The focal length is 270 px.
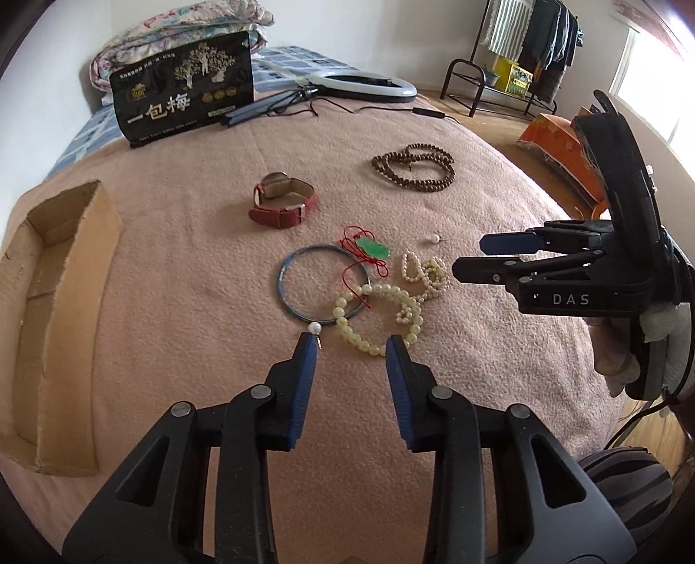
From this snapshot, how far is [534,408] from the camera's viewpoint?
0.512 feet

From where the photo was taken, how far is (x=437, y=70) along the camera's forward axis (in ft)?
5.219

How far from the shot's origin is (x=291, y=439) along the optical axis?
6.5cm

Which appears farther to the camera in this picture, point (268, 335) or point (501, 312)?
point (501, 312)

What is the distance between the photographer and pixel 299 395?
82mm

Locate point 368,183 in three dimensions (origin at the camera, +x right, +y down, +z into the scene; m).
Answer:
(0.022, -0.098, 0.280)

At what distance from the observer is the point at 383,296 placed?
0.660 feet

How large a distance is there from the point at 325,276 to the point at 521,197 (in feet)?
1.040

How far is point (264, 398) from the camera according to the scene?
73mm

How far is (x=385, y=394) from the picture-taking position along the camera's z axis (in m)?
0.159

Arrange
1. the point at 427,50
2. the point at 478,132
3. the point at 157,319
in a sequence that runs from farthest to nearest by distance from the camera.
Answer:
1. the point at 427,50
2. the point at 478,132
3. the point at 157,319

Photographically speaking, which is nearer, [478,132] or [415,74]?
[478,132]

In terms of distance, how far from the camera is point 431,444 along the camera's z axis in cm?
6.4

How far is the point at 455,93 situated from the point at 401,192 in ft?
7.212

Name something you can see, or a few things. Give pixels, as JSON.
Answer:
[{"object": "blue bangle", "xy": [280, 277]}, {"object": "cardboard box", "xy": [57, 303]}, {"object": "pearl strand", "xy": [423, 270]}, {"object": "folded quilt", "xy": [182, 26]}, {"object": "red watch", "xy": [282, 203]}, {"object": "brown bead string", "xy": [414, 169]}]

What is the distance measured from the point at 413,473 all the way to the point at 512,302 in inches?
6.73

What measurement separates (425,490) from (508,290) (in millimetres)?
140

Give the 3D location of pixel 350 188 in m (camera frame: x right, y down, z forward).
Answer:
(0.002, -0.088, 0.270)
